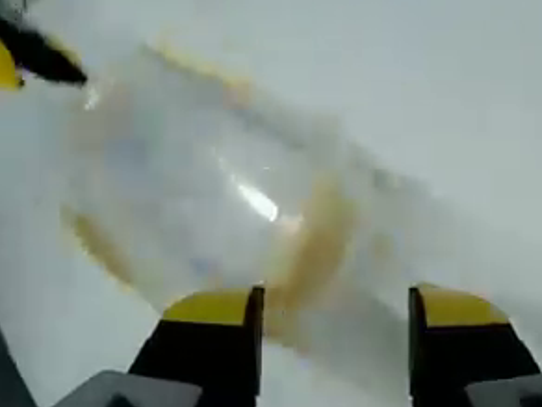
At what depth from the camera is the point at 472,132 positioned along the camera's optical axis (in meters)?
0.197

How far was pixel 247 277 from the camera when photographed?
25.6 centimetres

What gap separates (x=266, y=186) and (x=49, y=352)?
33.5 centimetres

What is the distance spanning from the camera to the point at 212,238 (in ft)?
0.924

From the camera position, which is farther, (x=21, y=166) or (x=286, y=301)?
(x=21, y=166)

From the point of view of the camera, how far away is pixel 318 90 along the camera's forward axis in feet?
0.864

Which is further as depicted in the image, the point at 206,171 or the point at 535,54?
the point at 206,171

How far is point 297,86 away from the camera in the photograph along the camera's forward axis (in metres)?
0.274

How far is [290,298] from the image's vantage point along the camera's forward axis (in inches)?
9.25

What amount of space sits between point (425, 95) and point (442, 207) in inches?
2.78

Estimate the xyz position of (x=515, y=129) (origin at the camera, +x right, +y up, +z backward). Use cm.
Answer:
(13.3, 3.6, -18.3)

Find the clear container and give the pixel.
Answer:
(205,194)

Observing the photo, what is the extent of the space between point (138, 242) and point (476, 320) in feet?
0.939

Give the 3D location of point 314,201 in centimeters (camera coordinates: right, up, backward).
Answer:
(2.7, 0.1, -24.3)

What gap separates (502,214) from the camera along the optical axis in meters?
0.178

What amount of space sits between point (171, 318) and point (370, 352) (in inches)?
5.56

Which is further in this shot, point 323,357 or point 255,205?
point 255,205

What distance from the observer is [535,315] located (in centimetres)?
15.6
